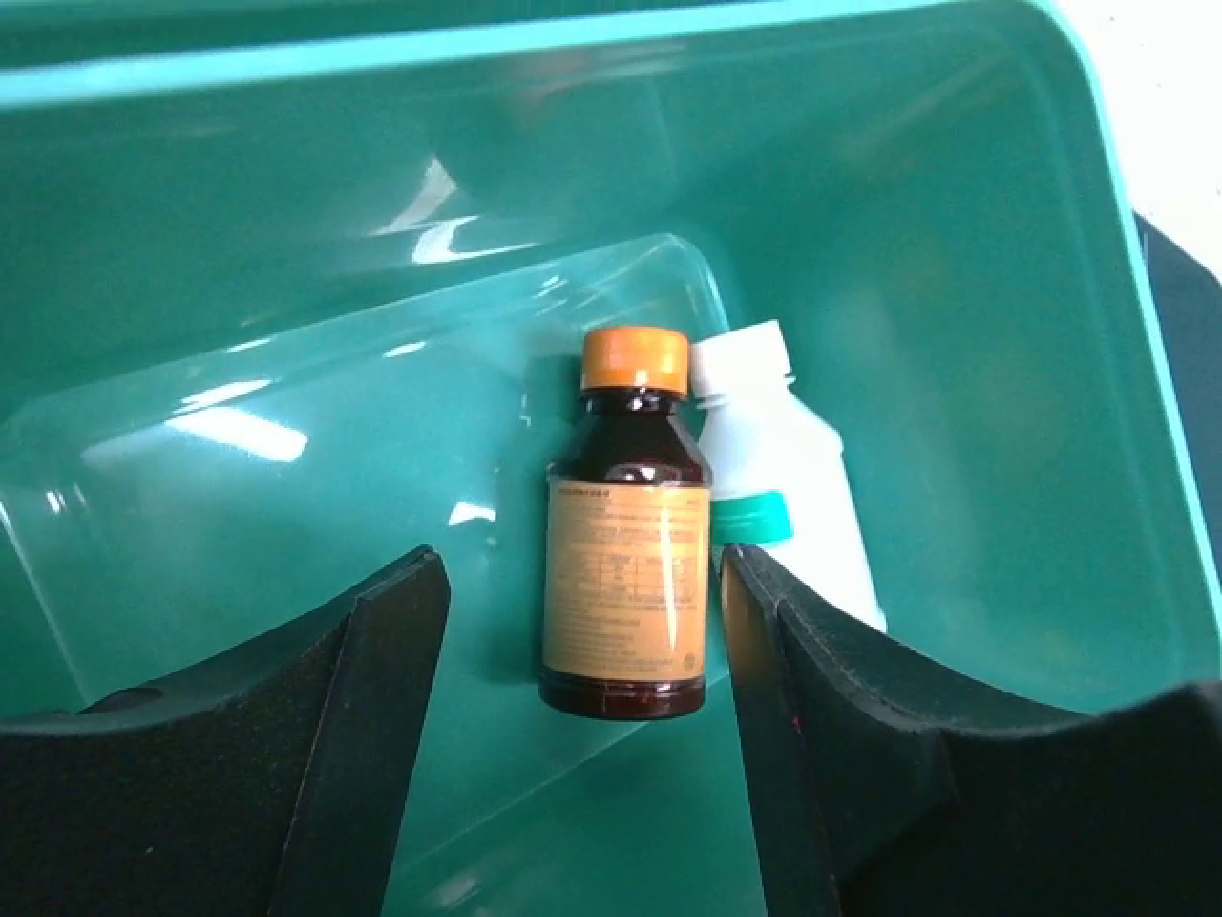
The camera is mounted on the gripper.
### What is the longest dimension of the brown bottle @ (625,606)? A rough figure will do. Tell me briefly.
The overall length of the brown bottle @ (625,606) works out to 10cm.

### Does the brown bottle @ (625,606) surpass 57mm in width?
No.

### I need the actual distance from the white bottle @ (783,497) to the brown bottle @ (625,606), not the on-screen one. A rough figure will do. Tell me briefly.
The real-world distance between the white bottle @ (783,497) and the brown bottle @ (625,606) is approximately 5cm.

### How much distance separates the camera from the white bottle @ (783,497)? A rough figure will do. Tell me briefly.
The white bottle @ (783,497) sits 20cm from the camera.

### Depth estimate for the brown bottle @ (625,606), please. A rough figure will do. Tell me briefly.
The z-distance from the camera to the brown bottle @ (625,606) is 18cm.

